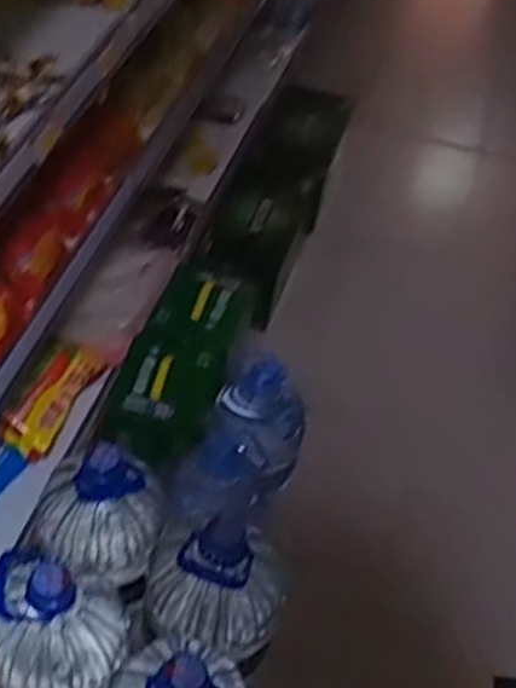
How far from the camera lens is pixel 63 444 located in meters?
1.596

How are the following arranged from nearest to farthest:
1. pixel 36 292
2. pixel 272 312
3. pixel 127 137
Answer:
1. pixel 36 292
2. pixel 127 137
3. pixel 272 312

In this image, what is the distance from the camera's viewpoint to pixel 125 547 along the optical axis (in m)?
1.394

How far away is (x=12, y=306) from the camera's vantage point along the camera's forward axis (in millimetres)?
1419

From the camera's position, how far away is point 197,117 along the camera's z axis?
2518 millimetres

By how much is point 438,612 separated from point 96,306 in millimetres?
1242

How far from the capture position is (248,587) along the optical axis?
122.1 cm

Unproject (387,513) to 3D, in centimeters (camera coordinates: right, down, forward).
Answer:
(33.5, 45.0, 227.4)

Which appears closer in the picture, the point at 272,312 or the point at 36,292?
the point at 36,292

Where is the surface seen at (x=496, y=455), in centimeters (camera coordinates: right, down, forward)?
(58.8, 28.8, 222.9)

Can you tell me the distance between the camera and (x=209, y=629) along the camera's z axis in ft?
4.261

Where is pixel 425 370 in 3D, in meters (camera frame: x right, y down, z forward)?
(0.404, 0.074, 2.182)

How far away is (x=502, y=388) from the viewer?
7.105 feet

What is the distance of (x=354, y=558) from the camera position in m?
2.280

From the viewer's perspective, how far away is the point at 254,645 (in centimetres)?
133.2

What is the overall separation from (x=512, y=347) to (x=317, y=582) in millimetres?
769

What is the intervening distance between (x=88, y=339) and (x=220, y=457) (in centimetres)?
39.7

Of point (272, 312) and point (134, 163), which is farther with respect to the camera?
point (272, 312)

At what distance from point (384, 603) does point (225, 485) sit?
3.046 feet

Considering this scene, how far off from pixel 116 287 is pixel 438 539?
42.98 inches

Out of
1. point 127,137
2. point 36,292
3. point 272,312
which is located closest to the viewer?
point 36,292

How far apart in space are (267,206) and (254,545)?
1186mm

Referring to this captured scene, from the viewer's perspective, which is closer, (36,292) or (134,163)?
(36,292)
